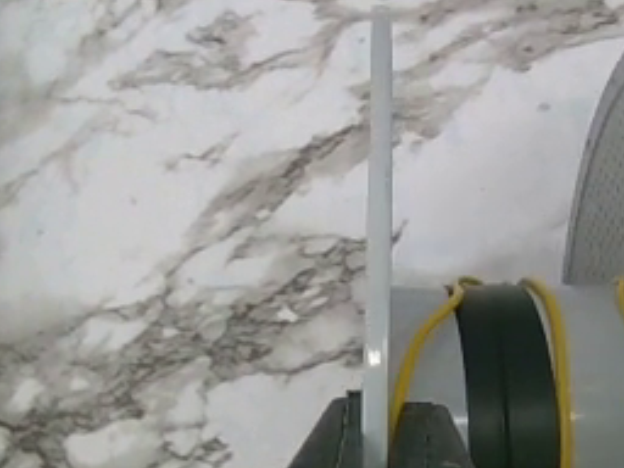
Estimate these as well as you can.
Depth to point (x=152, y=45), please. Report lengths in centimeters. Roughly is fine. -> 46 centimeters
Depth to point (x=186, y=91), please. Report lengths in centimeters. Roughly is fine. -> 44 centimeters
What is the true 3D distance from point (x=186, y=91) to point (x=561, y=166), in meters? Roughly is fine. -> 0.17 meters
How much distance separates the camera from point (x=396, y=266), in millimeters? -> 367 millimeters
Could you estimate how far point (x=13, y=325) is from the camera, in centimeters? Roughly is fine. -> 42 centimeters
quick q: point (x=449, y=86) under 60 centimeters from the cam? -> yes
